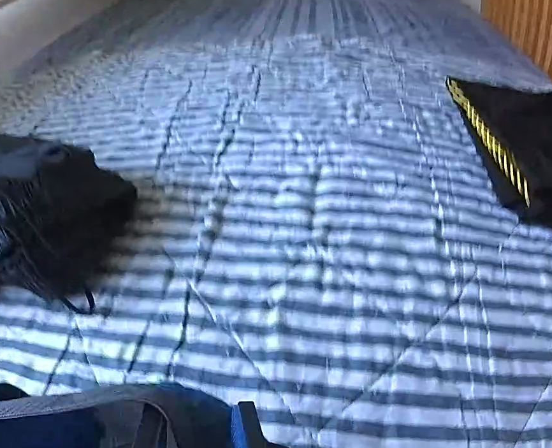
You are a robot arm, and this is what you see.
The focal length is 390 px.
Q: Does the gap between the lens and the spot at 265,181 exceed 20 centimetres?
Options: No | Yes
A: Yes
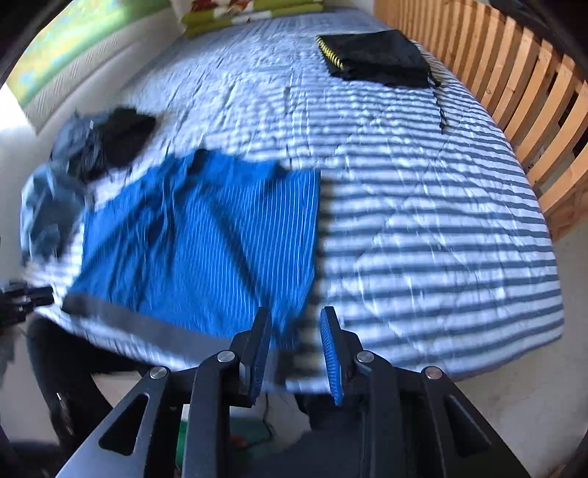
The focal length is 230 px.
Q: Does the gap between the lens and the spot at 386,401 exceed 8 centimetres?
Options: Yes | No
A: No
